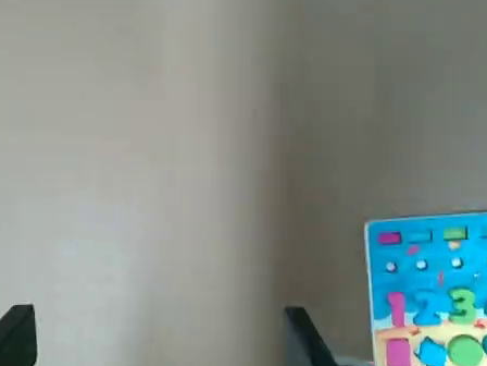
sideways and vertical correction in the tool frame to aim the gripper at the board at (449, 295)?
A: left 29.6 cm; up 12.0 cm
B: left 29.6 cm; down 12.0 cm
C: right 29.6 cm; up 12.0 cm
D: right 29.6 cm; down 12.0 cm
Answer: D: right 29.6 cm; down 12.0 cm
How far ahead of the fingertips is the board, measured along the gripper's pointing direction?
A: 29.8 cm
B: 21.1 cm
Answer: A: 29.8 cm
